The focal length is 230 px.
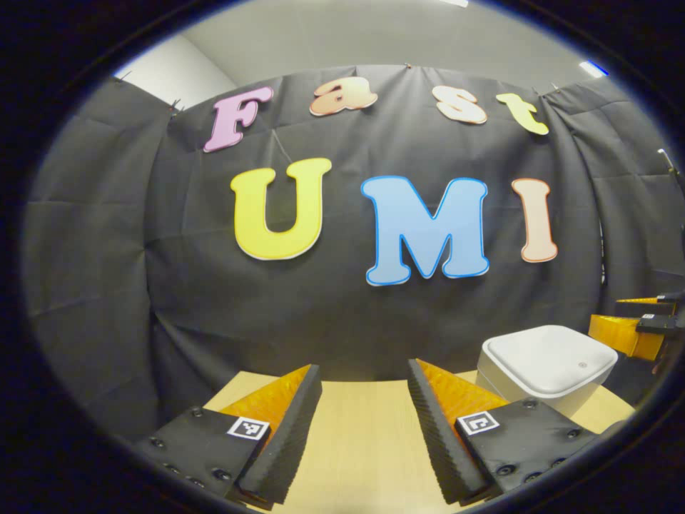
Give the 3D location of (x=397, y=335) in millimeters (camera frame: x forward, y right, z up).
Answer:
(626, 160, -263)

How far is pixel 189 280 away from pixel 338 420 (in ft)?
2.201

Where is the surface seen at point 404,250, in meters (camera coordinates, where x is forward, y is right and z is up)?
(0.608, 0.171, 0.022)

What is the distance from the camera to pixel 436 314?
1.998 ft

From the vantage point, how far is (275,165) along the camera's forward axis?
64.0 cm

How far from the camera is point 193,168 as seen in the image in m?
0.643

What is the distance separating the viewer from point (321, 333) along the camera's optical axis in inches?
25.03

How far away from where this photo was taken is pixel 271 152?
2.107 ft

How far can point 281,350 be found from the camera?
64.6 cm

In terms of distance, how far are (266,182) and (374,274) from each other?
446 mm

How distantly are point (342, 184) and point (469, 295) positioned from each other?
0.530 metres

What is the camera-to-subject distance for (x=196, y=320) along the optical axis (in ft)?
2.146

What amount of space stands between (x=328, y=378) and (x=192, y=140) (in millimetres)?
1121

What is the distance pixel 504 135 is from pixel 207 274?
45.33 inches

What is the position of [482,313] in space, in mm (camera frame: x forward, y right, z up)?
(592, 434, -198)

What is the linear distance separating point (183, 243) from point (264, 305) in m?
0.381

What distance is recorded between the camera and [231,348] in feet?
2.187

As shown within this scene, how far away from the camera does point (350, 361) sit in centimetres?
63.8
